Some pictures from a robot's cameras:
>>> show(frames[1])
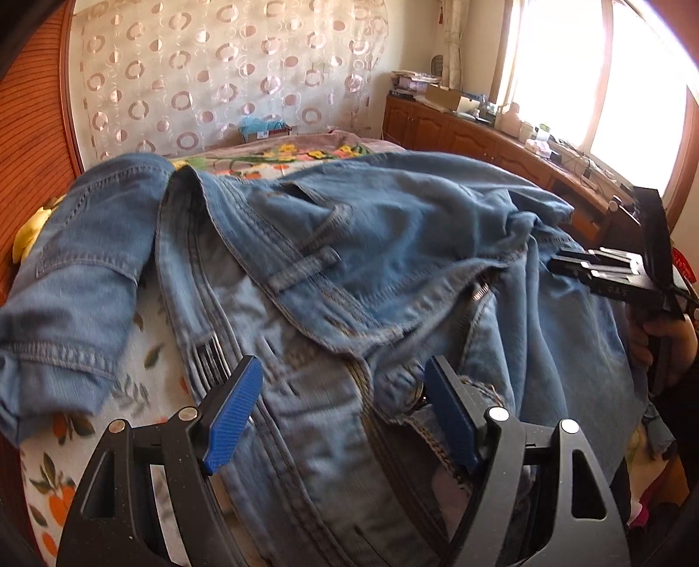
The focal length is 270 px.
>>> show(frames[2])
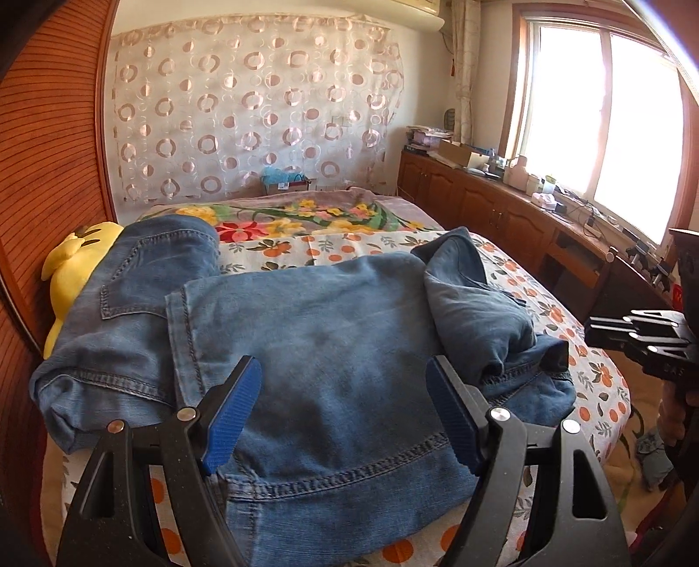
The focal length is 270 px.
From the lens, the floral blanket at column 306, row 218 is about 1067 mm away.
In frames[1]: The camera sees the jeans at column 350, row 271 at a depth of 173 mm.
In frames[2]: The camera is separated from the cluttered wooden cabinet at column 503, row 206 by 1247 mm.
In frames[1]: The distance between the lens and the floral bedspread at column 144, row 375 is 119 mm.
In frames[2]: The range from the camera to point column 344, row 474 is 128 mm.
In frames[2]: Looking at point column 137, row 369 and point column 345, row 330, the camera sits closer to point column 137, row 369.
